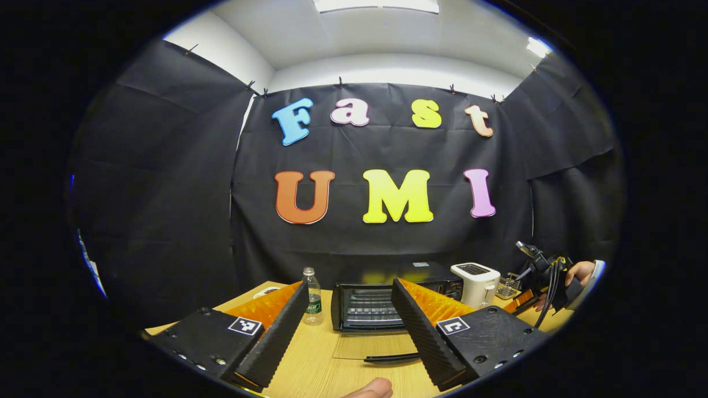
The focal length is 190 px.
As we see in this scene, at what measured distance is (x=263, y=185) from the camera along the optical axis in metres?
0.875

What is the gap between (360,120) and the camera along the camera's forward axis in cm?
96.6

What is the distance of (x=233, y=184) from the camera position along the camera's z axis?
2.762ft

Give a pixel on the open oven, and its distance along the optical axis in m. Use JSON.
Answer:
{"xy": [369, 306], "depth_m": 0.470}

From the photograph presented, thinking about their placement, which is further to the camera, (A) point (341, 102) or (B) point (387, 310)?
(A) point (341, 102)

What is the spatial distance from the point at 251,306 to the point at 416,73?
1639mm

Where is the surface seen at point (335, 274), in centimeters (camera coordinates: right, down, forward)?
(-8.4, 39.5, 78.6)

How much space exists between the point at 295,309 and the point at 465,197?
918mm

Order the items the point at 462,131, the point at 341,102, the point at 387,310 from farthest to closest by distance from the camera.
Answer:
the point at 341,102 > the point at 462,131 > the point at 387,310

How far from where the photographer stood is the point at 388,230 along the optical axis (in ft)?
2.711

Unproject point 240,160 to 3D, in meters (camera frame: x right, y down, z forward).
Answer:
(-0.635, -0.251, 0.868)

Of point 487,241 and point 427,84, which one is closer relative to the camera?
point 487,241

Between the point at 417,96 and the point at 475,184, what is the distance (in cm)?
71.7

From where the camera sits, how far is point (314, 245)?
82.1 centimetres

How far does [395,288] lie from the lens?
0.436 ft

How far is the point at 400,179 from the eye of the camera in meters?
0.885

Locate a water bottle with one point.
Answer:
[312,303]

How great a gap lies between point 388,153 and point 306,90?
76.2cm

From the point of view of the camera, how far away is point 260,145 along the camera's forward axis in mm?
909
